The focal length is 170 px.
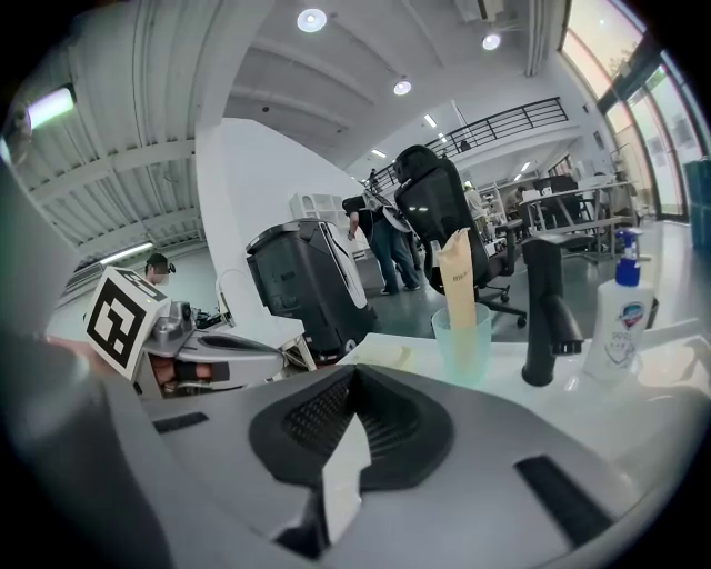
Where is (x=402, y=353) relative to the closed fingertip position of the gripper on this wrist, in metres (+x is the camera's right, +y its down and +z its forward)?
(0.093, 0.080, 0.182)

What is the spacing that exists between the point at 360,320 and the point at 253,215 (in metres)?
1.921

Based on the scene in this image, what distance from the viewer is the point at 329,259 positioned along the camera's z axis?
1.164 m

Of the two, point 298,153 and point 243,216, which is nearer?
point 243,216

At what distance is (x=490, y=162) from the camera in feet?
11.007

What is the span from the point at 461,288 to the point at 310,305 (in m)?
0.972

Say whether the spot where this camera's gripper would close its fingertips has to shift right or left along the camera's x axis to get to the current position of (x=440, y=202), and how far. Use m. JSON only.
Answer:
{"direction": "right", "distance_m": 0.418}

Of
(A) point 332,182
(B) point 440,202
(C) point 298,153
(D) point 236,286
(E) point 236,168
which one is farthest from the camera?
(A) point 332,182

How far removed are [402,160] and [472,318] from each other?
90.9 centimetres

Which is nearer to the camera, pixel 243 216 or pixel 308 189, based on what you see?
pixel 243 216

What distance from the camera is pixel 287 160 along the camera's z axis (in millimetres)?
2394

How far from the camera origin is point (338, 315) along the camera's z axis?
3.633 ft

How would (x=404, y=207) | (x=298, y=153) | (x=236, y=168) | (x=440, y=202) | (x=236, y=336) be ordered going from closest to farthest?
1. (x=236, y=336)
2. (x=440, y=202)
3. (x=404, y=207)
4. (x=236, y=168)
5. (x=298, y=153)

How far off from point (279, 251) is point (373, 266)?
194.8cm

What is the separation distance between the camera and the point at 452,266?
0.460 feet

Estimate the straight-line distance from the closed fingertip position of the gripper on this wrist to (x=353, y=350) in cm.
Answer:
29.0

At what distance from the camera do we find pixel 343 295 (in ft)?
3.929

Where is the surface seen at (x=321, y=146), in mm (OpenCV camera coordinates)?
(-1269, -5004, 5120)

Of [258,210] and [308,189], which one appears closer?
[258,210]

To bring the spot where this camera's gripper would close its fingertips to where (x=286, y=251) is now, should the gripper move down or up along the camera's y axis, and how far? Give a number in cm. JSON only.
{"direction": "up", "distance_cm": 24.2}

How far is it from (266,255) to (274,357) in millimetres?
1106

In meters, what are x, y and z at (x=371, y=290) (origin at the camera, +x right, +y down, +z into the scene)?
(0.259, 0.149, 2.762)

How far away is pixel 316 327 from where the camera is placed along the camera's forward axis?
1.040 metres

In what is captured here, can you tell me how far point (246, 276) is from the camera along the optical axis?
113.1 cm

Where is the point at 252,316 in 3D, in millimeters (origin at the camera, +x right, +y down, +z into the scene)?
(-782, 262, 1138)

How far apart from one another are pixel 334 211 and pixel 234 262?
204.0 cm

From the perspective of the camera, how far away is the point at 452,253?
0.137m
